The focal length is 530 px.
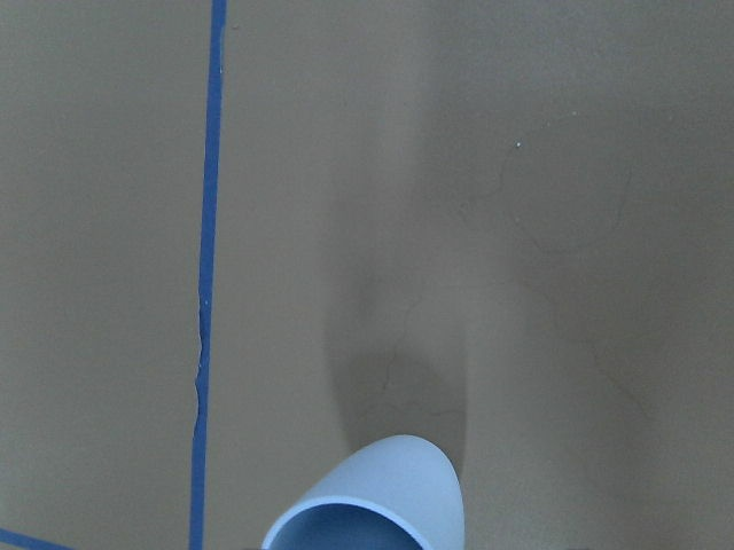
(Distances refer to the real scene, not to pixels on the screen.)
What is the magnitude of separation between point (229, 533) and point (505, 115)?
0.916ft

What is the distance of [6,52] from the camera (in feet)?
1.059

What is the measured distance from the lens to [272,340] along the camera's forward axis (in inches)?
11.64

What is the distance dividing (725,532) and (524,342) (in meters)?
0.128

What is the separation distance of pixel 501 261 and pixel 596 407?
0.277 ft

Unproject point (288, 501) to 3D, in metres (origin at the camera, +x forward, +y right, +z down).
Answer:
(0.301, -0.045, 0.130)

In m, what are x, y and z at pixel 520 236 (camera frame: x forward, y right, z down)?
(0.259, 0.075, -0.018)

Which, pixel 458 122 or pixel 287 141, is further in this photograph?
pixel 287 141

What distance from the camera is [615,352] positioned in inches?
9.99

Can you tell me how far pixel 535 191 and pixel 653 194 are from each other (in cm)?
5.2

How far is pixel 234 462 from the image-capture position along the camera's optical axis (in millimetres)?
307

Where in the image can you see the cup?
(379, 499)

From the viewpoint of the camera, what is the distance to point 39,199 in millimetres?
325

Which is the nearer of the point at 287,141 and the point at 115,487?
the point at 287,141

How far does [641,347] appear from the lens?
9.87 inches

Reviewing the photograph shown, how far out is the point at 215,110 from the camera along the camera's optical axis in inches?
11.53

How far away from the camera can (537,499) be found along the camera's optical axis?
0.268 metres
